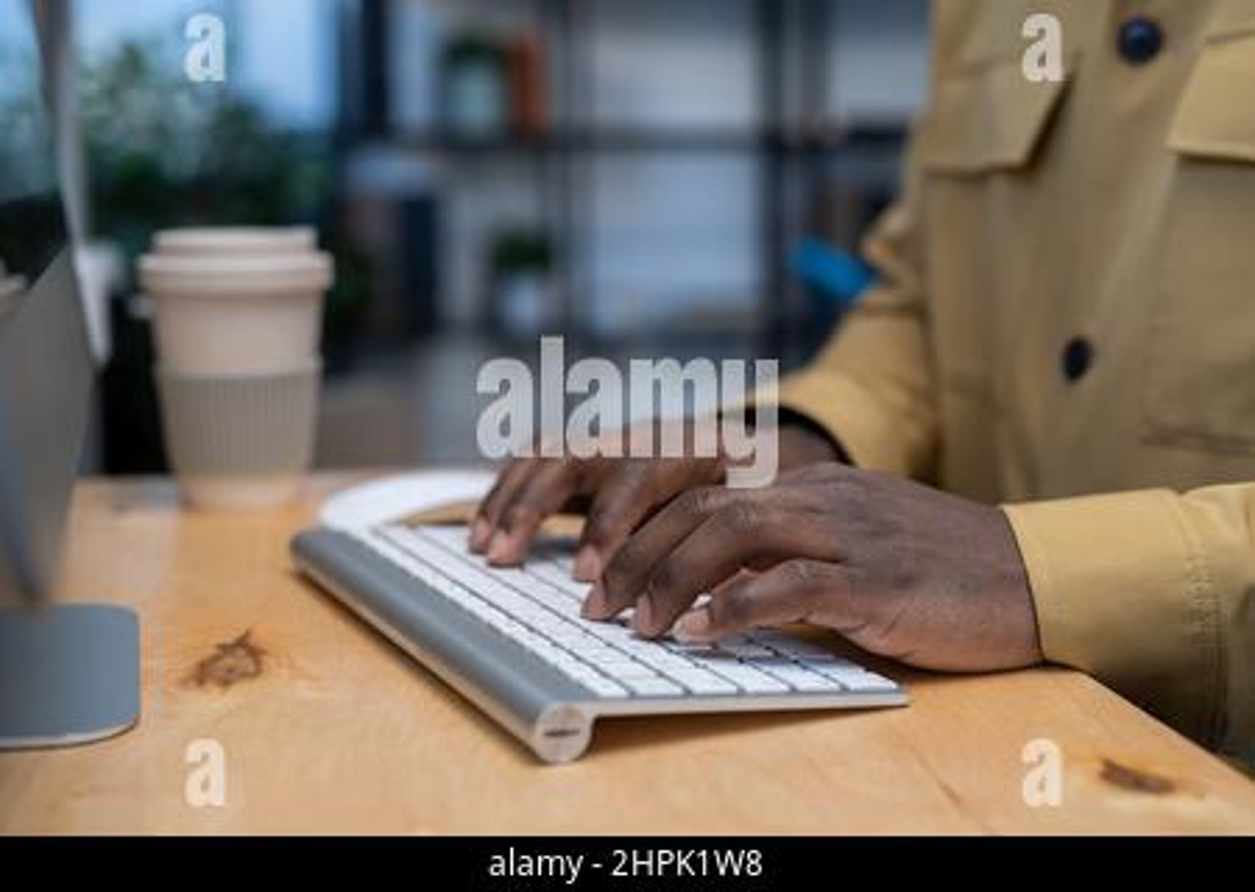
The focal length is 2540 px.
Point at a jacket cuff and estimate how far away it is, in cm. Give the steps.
Location: (1128, 600)
Endpoints: (1055, 503), (1217, 728)
Apparent span = √((1217 − 1055)² + (728 − 503)²) = 277 px
True span ≈ 10.7 cm
Depth = focal length × true span / apparent span = 2540 × 10.7 / 277 = 98.1 cm
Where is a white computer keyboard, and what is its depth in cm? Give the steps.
Location: (612, 642)
Endpoints: (366, 542), (896, 692)
Apparent span = √((896 − 366)² + (692 − 542)²) = 551 px
True span ≈ 20.7 cm
Depth = focal length × true span / apparent span = 2540 × 20.7 / 551 = 95.4 cm
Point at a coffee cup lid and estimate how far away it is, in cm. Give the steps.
Location: (235, 274)
Endpoints: (140, 274), (333, 271)
Apparent span = √((333 − 140)² + (274 − 271)²) = 193 px
True span ≈ 9.7 cm
Depth = focal length × true span / apparent span = 2540 × 9.7 / 193 = 127.7 cm
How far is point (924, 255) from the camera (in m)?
1.446
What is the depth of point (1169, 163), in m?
1.187
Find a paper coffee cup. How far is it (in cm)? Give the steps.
Location: (238, 358)
Endpoints: (235, 229), (241, 505)
Apparent span = √((241 − 235)² + (505 − 229)²) = 276 px
True span ≈ 14.1 cm
Depth = focal length × true span / apparent span = 2540 × 14.1 / 276 = 129.8 cm
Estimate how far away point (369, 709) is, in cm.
93.6
